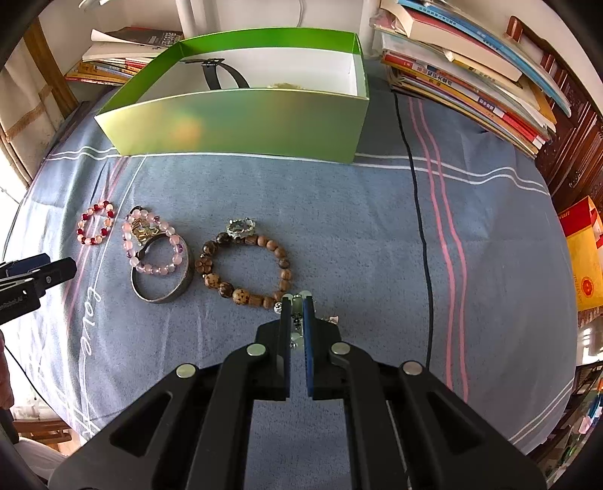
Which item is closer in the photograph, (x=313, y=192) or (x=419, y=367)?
(x=419, y=367)

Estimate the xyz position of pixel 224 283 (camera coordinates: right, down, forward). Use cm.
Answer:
(-5.2, 2.7, 15.7)

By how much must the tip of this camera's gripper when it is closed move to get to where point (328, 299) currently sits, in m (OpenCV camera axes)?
(0.020, 0.001, 0.027)

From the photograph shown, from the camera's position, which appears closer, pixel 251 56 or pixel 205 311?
pixel 205 311

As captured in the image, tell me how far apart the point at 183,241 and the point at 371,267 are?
144mm

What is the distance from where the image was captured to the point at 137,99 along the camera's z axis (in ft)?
0.668

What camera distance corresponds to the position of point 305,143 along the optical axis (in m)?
0.186

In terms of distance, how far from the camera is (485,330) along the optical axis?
0.141 m

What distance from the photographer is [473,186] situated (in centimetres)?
19.5

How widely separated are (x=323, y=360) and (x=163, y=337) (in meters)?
0.135

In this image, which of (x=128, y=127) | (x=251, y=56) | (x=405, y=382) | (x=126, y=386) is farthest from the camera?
(x=251, y=56)

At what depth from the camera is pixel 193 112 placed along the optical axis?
0.521 ft

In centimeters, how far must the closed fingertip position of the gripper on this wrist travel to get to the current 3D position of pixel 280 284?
3.3

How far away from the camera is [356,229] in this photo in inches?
6.98

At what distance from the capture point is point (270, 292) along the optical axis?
0.521 ft

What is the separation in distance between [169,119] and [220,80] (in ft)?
0.538

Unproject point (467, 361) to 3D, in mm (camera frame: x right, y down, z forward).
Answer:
(136, 93, 133)

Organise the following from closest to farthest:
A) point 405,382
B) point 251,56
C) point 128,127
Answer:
point 405,382, point 128,127, point 251,56

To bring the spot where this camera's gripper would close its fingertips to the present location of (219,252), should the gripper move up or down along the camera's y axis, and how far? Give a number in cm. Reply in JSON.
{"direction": "up", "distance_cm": 3.1}

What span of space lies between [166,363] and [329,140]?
0.721 ft

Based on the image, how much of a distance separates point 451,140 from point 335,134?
0.542ft

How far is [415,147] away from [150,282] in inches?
11.26

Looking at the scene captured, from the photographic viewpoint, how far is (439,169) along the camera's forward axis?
0.661 ft

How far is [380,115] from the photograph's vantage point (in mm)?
231

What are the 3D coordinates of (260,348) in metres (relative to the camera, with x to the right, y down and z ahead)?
(-0.013, 0.037, 0.076)

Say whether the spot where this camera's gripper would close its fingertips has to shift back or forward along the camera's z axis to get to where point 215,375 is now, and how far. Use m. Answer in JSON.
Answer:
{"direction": "back", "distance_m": 0.062}

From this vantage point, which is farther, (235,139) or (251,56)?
(251,56)
